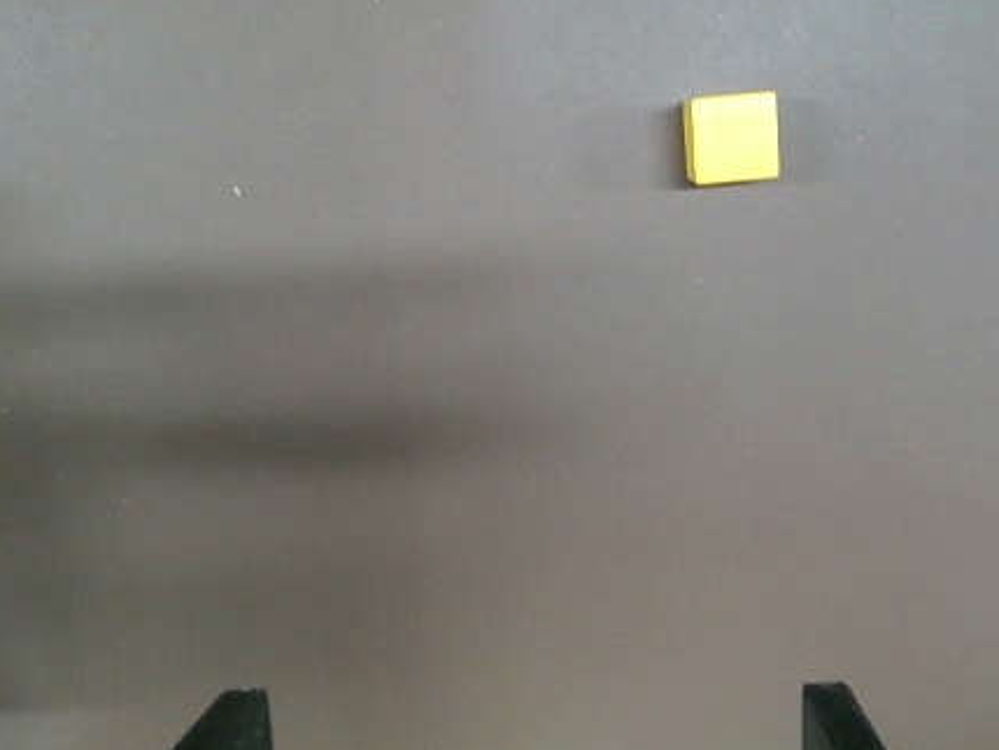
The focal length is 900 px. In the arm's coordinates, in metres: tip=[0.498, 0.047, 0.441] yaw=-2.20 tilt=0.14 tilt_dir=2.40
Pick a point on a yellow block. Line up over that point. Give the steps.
Yellow block: pixel (727, 129)
Where the gripper would land: (583, 290)
Gap right in the picture ≈ 0.086 m
Gap up in the picture ≈ 0.102 m
Picture right, in the arm's axes = (cos(yaw), sin(yaw)) = (cos(-2.20), sin(-2.20)) = (-0.589, -0.808)
Picture up, in the arm's axes = (-sin(yaw), cos(yaw)) = (0.808, -0.589)
Move = gap right × picture right + gap up × picture up = 0.086 × (-0.589, -0.808) + 0.102 × (0.808, -0.589) = (0.032, -0.130) m
Target = tip + move = (0.498, 0.047) + (0.032, -0.130) = (0.530, -0.083) m
Distance to move = √(0.032² + (-0.130)²) = 0.134 m
Already lined up (within 0.02 m)? 0.134 ≥ 0.02, so no
